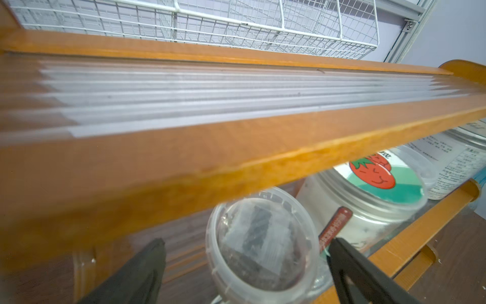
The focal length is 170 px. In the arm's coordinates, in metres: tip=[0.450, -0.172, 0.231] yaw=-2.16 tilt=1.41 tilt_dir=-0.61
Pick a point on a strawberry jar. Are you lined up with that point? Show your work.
Strawberry jar: pixel (373, 189)
Where the gripper would land, going straight down: (244, 248)
Offset right in the picture ≈ 0.086 m
Offset up in the picture ≈ 0.032 m
Picture right, in the arm's axes = (cos(yaw), sin(yaw)) = (cos(-2.16), sin(-2.16)) = (-0.556, -0.831)
Picture up, in the arm's axes = (-sin(yaw), cos(yaw)) = (0.831, -0.556)
Move = offset right × picture right + offset up × picture up = 0.086 × (-0.556, -0.831) + 0.032 × (0.831, -0.556) = (-0.021, -0.089) m
Goal = tip + move = (0.450, -0.172) + (-0.021, -0.089) = (0.429, -0.261) m
Length of the move = √((-0.021)² + (-0.089)²) = 0.091 m
Lined up (within 0.02 m)? 0.091 ≥ 0.02, so no
